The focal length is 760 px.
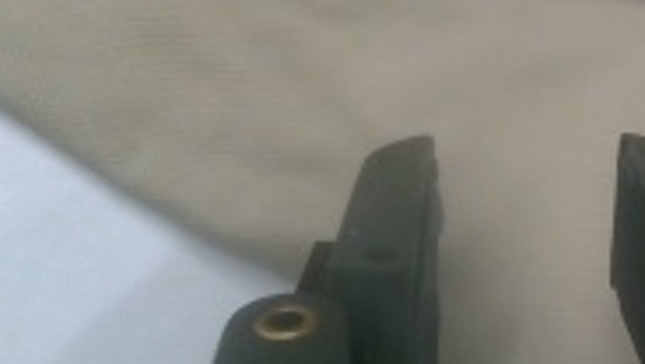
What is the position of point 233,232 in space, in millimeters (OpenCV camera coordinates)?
(-13, 7, 116)

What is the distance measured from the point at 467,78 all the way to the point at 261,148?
0.04 m

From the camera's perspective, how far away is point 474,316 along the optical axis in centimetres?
11.1

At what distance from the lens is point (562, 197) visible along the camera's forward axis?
0.13m

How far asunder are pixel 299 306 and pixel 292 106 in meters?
0.07

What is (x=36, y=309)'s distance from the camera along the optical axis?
0.13 metres

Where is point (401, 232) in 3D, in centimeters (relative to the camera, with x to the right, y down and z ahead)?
(0.8, 0.5, 7.9)

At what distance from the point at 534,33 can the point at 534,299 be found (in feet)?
0.22

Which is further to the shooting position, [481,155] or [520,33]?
[520,33]

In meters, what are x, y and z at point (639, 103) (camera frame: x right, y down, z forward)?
(0.063, -0.016, 0.144)

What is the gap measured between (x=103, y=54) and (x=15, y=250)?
0.04 metres

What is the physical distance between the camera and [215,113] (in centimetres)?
13.0

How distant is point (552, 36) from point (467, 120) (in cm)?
3.4

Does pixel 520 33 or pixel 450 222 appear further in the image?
pixel 520 33

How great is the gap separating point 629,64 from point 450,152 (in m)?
0.05

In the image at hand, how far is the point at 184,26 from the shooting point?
14.4 centimetres

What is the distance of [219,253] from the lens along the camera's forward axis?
115mm

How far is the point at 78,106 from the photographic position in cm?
12.9

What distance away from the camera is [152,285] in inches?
5.13

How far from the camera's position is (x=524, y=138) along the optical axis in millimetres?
136
